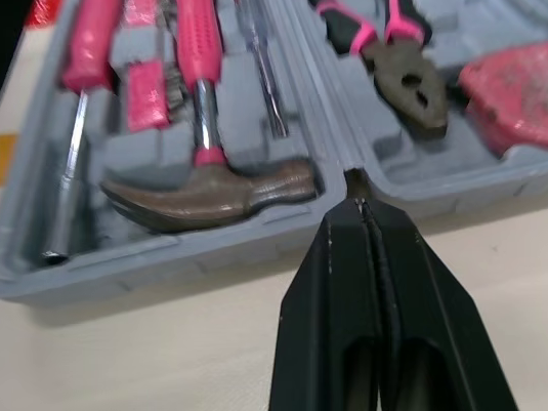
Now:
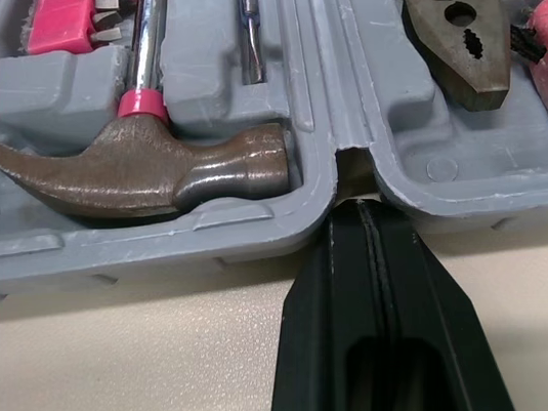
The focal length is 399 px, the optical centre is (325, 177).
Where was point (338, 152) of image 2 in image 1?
[345, 172]
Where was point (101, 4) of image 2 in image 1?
[171, 96]
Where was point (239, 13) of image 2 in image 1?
[264, 94]
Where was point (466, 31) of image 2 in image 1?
[416, 91]
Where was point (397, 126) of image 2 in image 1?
[380, 154]
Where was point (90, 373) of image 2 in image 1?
[198, 330]
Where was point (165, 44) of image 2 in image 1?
[219, 117]
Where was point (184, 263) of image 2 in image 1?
[256, 249]
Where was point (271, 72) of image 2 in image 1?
[292, 129]
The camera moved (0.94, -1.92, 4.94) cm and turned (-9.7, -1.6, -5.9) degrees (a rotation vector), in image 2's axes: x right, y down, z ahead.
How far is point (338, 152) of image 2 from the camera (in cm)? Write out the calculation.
Same point in image 1: (345, 172)
Lens distortion: small
With the camera's turn undone = (345, 172) rotated by (9.7, 1.6, 5.9) degrees = (361, 106)
Shift in y = 106 - 152 = -46 px
Pixels from centre = 106 - 177 = -71 px
Depth = (focal length · move down - pixels from centre · move ahead) / shift = (399 · (-1.92) - (-71) · 4.94) / (-46) = (-766.08 - (-350.74)) / (-46) = -415.34 / (-46) = 9.0 cm
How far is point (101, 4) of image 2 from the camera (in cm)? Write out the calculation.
Same point in image 1: (171, 96)
Lens distortion: small
With the camera's turn undone = (171, 96) rotated by (9.7, 1.6, 5.9) degrees = (189, 8)
Shift in x = 189 - 101 = 88 px
Pixels from centre = 189 - 325 = -136 px
Depth = (focal length · move right - pixels from centre · move ahead) / shift = (399 · 0.94 - (-136) · 4.94) / 88 = (375.06 - (-671.84)) / 88 = 1046.9 / 88 = 11.9 cm
